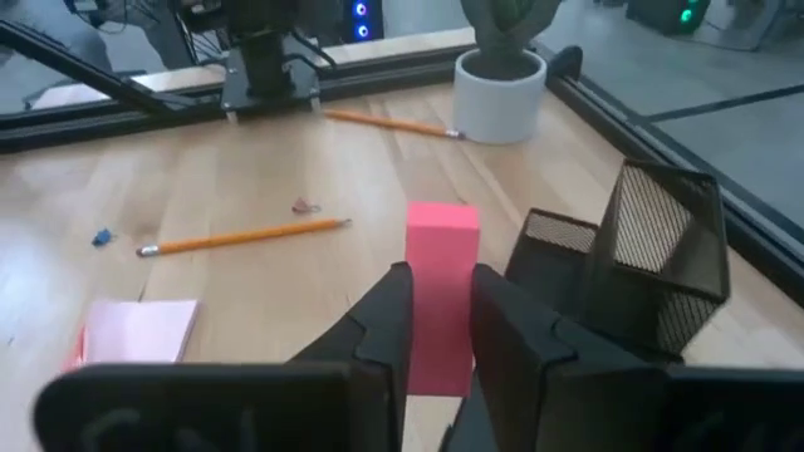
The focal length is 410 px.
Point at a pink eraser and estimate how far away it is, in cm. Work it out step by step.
Location: (442, 224)
Edges: (435, 394), (444, 205)
Span in the image = sqrt((444 - 435)^2 + (394 - 205)^2) = 189 px
True span ≈ 4.9 cm
Depth = focal length * true span / span in the image = 410 * 4.9 / 189 = 10.6 cm
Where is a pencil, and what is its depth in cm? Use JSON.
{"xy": [173, 246], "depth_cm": 36.1}
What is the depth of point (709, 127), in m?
1.996
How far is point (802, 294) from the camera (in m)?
0.289
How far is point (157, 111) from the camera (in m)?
0.506
